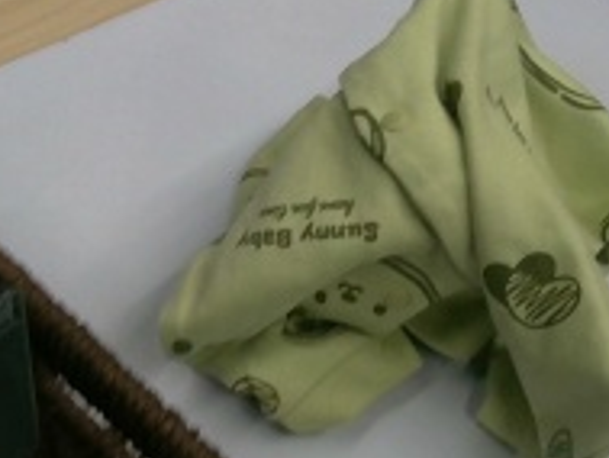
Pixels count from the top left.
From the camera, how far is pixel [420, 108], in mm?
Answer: 238 millimeters
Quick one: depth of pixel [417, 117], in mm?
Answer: 237 millimeters
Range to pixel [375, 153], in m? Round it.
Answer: 0.23 meters
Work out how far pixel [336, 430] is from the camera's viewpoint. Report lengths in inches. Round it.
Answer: 11 inches
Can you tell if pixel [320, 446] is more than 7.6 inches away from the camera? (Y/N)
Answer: Y
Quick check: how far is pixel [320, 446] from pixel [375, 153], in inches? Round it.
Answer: 5 inches
